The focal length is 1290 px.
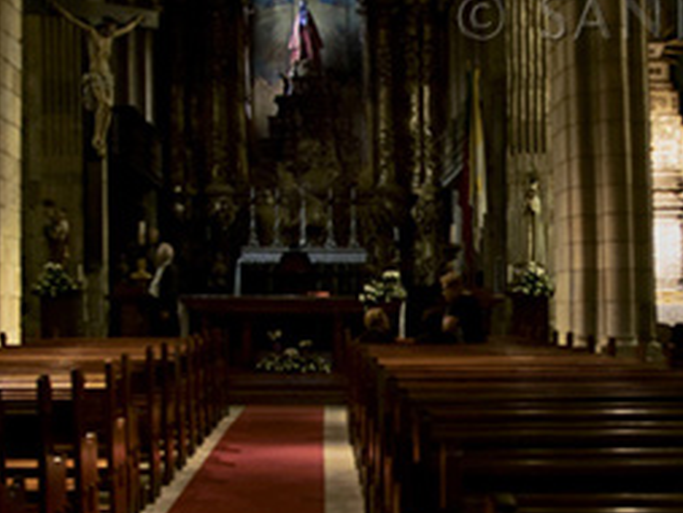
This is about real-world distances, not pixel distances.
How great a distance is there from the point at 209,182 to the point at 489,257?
11173 millimetres

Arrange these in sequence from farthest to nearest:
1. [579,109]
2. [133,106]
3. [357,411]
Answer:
[133,106] > [579,109] > [357,411]

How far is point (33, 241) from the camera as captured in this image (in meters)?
17.8

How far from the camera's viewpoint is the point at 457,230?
2377 cm

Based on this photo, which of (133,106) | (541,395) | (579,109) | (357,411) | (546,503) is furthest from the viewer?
(133,106)

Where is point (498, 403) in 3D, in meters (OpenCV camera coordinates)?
(0.71, 0.67, 5.84)

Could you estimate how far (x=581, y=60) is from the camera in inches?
514

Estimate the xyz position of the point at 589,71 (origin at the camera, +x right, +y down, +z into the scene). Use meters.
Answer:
(2.54, -1.89, 13.08)

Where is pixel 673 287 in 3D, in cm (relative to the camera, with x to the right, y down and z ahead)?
(544, 51, 2080)

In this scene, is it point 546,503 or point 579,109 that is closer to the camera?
point 546,503

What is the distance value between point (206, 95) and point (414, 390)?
76.4ft

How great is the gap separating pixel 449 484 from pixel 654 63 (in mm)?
19609

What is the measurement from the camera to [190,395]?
11.4 metres

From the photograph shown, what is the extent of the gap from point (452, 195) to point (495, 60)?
6.86 meters

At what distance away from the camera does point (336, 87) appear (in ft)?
97.6

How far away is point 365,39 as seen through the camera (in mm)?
29505

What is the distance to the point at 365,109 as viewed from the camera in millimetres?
29568

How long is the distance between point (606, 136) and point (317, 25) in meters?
17.9

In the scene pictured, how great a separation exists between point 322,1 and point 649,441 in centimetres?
2668

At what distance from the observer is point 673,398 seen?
584 centimetres

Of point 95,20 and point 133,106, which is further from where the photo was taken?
point 133,106

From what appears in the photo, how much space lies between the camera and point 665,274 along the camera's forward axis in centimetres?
2086

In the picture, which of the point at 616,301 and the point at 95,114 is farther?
the point at 95,114
